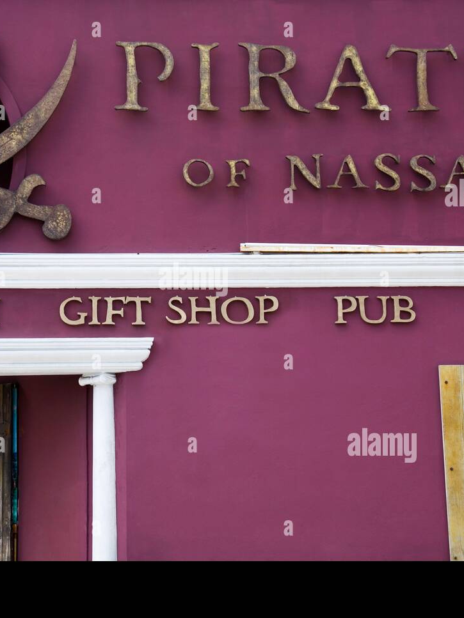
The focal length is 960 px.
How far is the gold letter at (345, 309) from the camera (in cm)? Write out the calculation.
Edges: (344, 295), (344, 324)
Physical span ~ 29.0 cm
Apparent span = 324 - 295 = 29 px
Depth = focal length * physical span / apparent span = 960 * 29.0 / 29 = 960.0 cm
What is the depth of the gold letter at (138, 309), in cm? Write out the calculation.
Edges: (138, 296), (138, 325)
Physical span ~ 29.3 cm
Apparent span = 325 - 296 = 29 px
Depth = focal length * physical span / apparent span = 960 * 29.3 / 29 = 969.9 cm
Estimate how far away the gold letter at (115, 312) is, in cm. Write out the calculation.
Edges: (113, 297), (113, 325)
Physical span ~ 28.1 cm
Apparent span = 325 - 297 = 28 px
Depth = focal length * physical span / apparent span = 960 * 28.1 / 28 = 963.4 cm
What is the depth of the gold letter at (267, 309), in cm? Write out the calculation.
Edges: (266, 295), (266, 324)
Physical span ~ 29.3 cm
Apparent span = 324 - 295 = 29 px
Depth = focal length * physical span / apparent span = 960 * 29.3 / 29 = 969.9 cm
